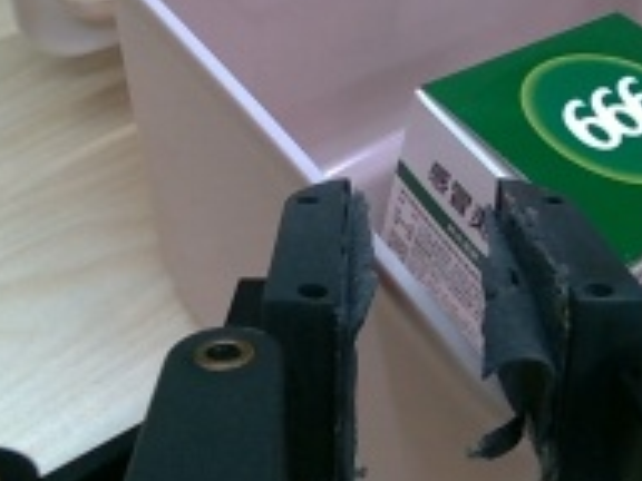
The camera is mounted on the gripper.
Find a carton. Give the pixel, then the depth in mm. 606,125, 198 mm
Can you tell how far the spot at 456,459 is from the camera? Answer in mm. 105 mm
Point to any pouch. No pouch in view, so I can't say.
